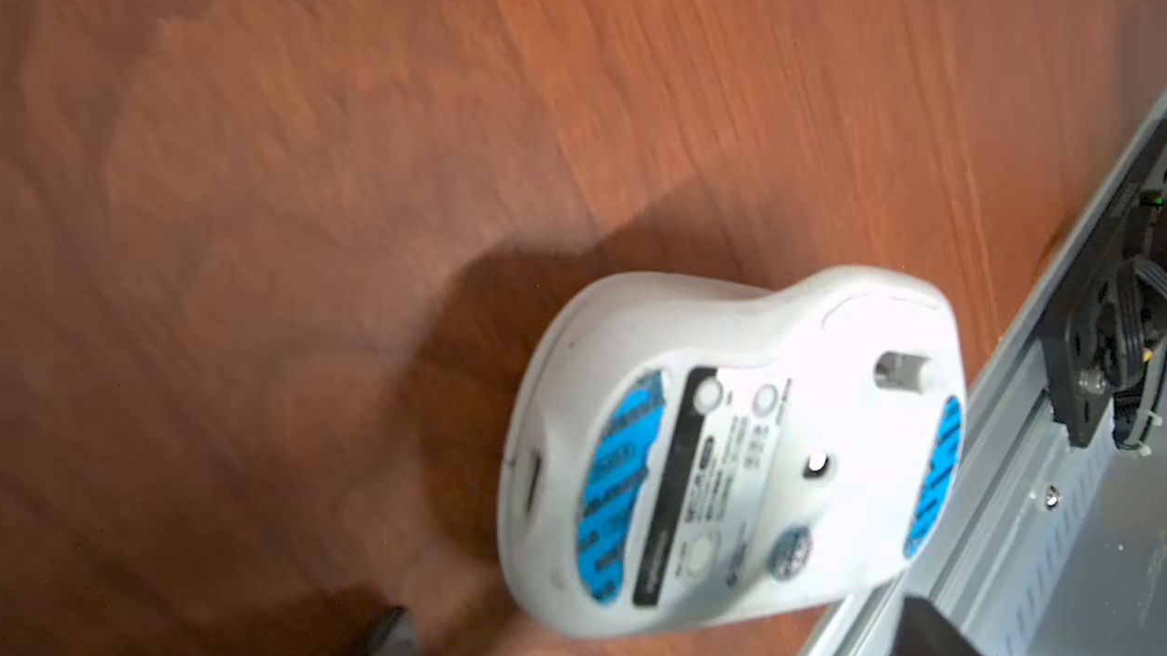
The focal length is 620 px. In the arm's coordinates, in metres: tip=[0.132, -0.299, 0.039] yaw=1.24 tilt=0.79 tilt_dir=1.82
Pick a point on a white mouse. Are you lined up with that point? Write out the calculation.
White mouse: pixel (729, 447)
Going straight down, the gripper lands at: (663, 616)
Offset right in the picture ≈ 0.009 m
Offset up in the picture ≈ 0.024 m
Picture right, in the arm's axes = (cos(yaw), sin(yaw)) = (cos(1.24), sin(1.24)) = (0.325, 0.946)
Picture up, in the arm's axes = (-sin(yaw), cos(yaw)) = (-0.946, 0.325)
Move = offset right × picture right + offset up × picture up = 0.009 × (0.325, 0.946) + 0.024 × (-0.946, 0.325) = (-0.020, 0.016) m
Target = tip + move = (0.132, -0.299) + (-0.020, 0.016) = (0.112, -0.283) m
Distance to move = √((-0.020)² + 0.016²) = 0.026 m
Lined up (within 0.02 m)? 0.026 ≥ 0.02, so no
